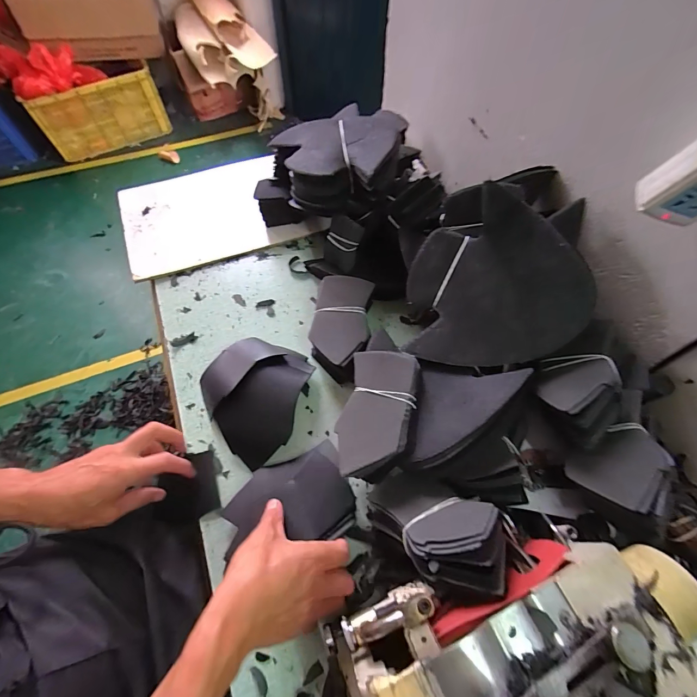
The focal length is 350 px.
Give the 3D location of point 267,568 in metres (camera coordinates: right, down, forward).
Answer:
(-0.068, 0.185, 0.297)

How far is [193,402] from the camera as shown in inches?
18.25

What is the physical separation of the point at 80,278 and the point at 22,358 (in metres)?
0.405

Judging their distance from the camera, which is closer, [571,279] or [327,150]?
[571,279]

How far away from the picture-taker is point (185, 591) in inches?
14.63

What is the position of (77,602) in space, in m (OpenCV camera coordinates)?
(-0.246, 0.231, 0.319)

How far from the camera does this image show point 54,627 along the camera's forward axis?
0.951ft

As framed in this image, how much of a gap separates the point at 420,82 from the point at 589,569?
808mm

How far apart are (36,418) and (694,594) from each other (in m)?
1.563

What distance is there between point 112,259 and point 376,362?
154.3cm

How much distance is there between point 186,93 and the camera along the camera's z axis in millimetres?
1714

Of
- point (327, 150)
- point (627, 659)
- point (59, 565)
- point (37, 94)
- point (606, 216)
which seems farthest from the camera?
point (37, 94)

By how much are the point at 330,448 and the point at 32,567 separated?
301 mm

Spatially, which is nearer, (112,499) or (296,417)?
(112,499)

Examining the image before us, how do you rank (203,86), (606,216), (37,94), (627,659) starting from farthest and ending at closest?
1. (203,86)
2. (37,94)
3. (606,216)
4. (627,659)

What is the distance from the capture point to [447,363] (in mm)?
408

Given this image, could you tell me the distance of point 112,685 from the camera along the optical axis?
0.964 feet

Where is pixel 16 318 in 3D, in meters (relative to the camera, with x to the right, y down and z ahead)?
(-1.261, -0.115, 1.334)

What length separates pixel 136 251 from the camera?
1.855ft

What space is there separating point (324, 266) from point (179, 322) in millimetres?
229

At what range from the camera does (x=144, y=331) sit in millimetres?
1331

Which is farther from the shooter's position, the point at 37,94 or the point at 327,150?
the point at 37,94

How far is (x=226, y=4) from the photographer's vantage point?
57.38 inches
